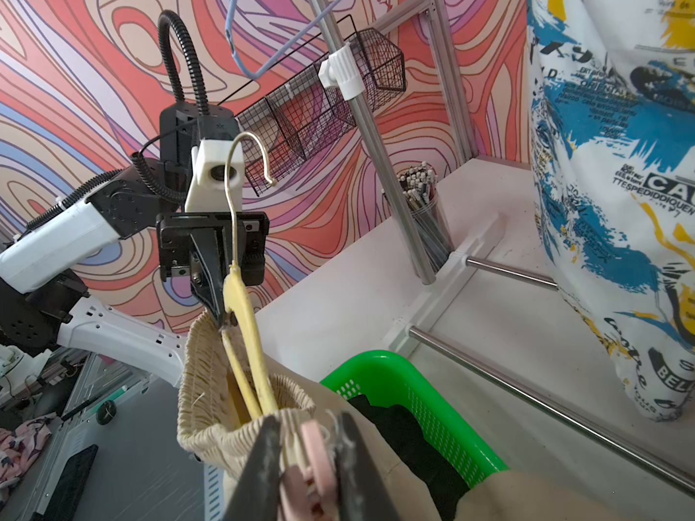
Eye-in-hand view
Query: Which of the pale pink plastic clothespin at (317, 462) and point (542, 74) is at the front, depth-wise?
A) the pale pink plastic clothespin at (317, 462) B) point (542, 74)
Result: A) the pale pink plastic clothespin at (317, 462)
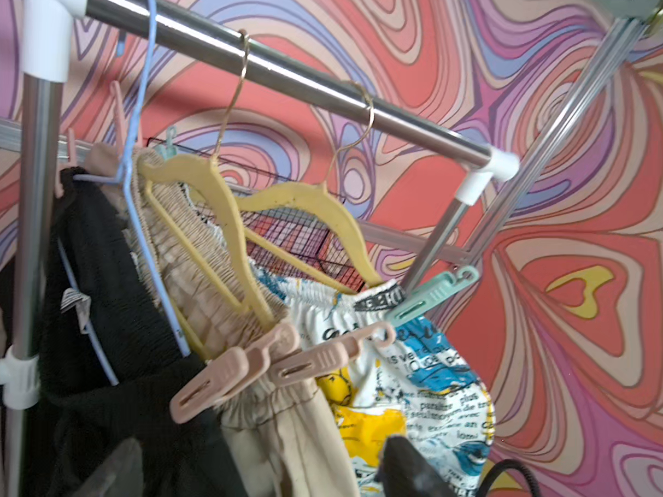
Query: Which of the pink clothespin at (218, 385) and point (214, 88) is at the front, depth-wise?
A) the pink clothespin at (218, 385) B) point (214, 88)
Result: A) the pink clothespin at (218, 385)
